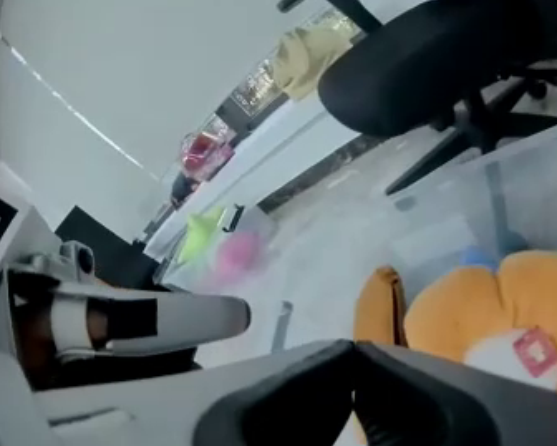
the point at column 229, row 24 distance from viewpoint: 118cm
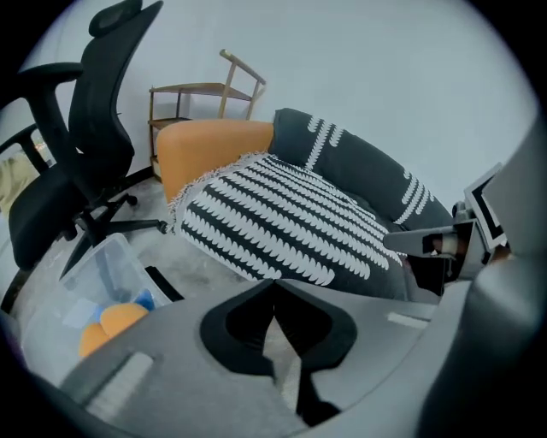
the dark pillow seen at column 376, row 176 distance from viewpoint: 49cm
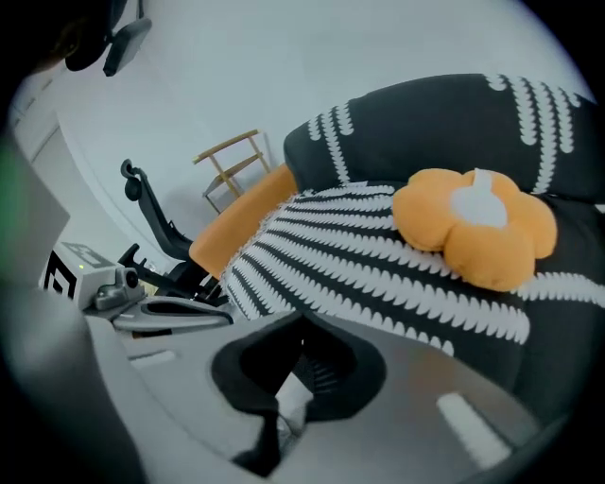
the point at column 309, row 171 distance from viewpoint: 58cm
